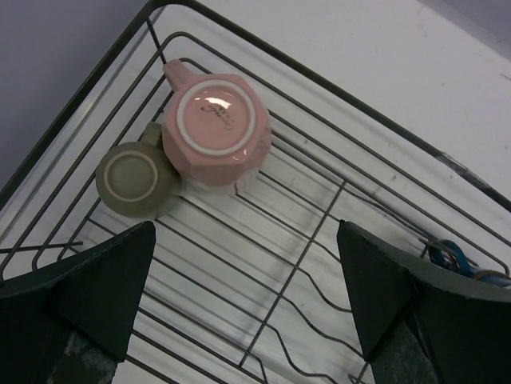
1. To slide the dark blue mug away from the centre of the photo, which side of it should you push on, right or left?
left
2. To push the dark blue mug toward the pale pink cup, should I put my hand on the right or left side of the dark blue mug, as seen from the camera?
right
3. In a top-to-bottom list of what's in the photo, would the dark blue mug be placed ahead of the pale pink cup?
no
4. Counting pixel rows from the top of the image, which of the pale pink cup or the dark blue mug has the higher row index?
the dark blue mug
